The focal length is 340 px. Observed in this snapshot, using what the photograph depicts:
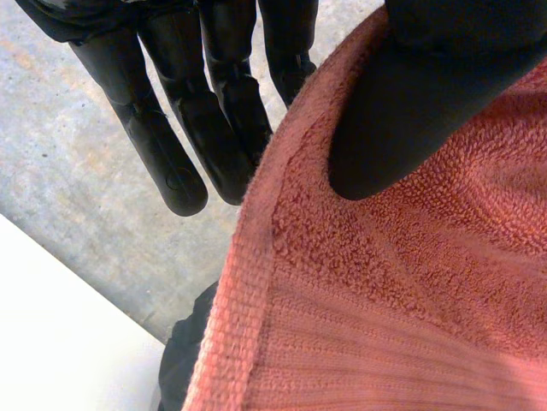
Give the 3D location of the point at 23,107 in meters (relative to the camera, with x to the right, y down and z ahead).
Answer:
(-0.421, -0.169, 0.558)

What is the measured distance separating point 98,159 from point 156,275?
237 millimetres

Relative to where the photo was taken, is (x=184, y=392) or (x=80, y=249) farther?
(x=80, y=249)

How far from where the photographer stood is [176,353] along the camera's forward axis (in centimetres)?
43.8

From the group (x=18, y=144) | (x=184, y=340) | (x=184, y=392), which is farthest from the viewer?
(x=18, y=144)

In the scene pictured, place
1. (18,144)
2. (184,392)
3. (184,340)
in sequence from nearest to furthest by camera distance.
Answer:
(184,392) < (184,340) < (18,144)

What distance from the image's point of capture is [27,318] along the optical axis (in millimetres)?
461

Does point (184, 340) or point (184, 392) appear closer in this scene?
point (184, 392)

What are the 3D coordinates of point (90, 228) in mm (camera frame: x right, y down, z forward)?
(-336, 36, 608)

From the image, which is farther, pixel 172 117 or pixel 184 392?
pixel 172 117

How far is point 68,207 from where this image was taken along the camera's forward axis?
59.6 centimetres

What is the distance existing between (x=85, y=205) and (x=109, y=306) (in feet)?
0.62

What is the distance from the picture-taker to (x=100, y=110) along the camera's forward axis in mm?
581

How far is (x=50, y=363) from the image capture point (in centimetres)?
44.1

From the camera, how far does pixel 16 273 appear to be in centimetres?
50.2

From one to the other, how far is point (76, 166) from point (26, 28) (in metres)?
0.23

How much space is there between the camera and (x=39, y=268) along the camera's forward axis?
1.791 feet

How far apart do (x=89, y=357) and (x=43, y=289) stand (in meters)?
0.13

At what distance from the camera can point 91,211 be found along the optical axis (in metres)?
0.60

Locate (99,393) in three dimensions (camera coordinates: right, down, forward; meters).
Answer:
(-0.244, 0.259, 0.465)

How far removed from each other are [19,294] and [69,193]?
0.620 feet

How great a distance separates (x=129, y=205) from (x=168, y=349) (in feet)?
0.92

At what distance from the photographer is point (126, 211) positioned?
2.020ft
